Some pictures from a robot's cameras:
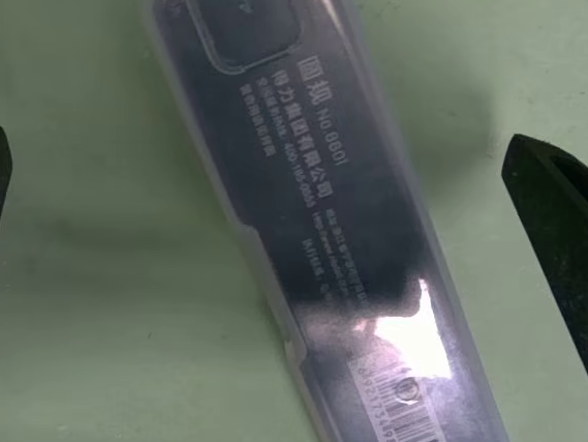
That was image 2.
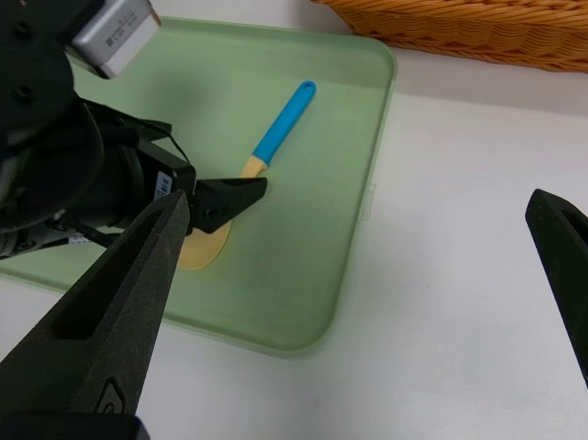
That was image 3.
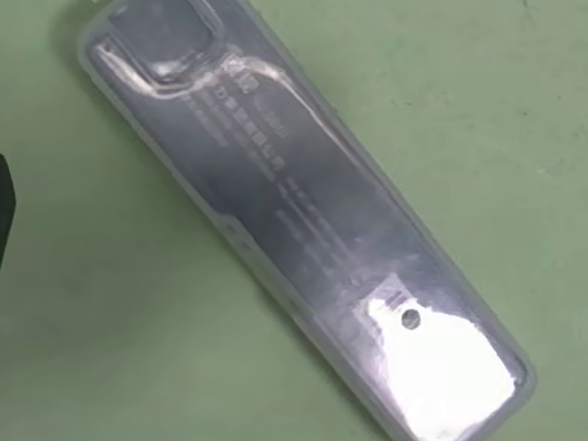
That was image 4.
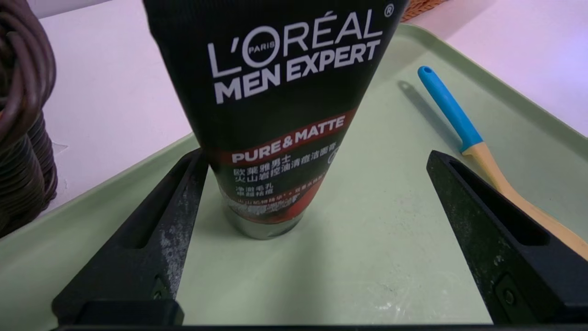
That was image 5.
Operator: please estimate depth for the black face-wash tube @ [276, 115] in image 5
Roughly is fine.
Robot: 0.09 m
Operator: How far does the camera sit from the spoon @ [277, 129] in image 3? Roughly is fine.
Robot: 0.35 m
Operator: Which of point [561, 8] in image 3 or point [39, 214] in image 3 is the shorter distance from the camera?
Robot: Point [39, 214] in image 3
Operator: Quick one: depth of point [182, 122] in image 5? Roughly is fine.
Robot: 0.20 m
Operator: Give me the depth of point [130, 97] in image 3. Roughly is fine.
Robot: 0.42 m
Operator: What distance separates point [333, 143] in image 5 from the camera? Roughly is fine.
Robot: 0.11 m
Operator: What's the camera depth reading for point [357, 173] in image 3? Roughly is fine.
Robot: 0.35 m
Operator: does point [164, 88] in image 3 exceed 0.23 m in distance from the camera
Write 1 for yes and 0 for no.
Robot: 1
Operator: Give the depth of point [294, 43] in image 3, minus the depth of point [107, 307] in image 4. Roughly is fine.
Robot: 0.22 m
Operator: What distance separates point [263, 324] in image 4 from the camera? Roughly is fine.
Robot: 0.19 m
